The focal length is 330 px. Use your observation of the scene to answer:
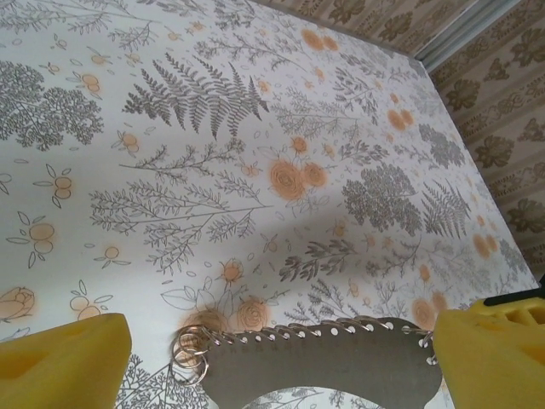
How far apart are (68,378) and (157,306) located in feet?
0.548

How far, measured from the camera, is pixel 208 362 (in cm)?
22.3

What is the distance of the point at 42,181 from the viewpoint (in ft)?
0.722

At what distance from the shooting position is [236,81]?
36.4cm

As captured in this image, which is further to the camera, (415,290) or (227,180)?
(415,290)

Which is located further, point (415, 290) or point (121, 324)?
point (415, 290)

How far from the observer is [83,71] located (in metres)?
0.270

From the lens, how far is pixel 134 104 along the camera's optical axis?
0.928 ft

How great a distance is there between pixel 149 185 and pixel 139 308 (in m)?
0.093

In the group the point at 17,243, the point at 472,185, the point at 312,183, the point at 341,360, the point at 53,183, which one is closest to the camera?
the point at 341,360

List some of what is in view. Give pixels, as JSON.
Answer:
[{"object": "keyring", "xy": [203, 341]}]

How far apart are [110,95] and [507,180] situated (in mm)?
710

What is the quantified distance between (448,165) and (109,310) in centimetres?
55.9

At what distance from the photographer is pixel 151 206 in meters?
0.254

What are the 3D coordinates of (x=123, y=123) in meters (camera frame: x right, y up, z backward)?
(-0.125, 0.067, -0.270)

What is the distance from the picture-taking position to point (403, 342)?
0.156 meters

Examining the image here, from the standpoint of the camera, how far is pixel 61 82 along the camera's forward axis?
10.06 inches

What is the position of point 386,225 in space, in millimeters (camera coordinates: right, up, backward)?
(135, -25, -405)
